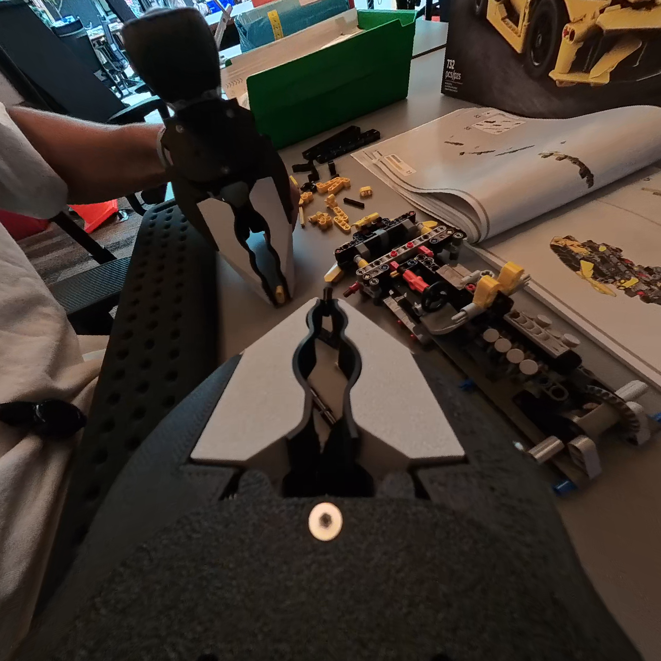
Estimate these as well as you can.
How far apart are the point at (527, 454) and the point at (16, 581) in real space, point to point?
28.2 cm.
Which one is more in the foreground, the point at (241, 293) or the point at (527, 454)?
The point at (527, 454).
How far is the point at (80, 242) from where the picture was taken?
56.8 cm.
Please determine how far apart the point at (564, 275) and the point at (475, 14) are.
41.1 cm.
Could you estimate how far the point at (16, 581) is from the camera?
15.0 cm.
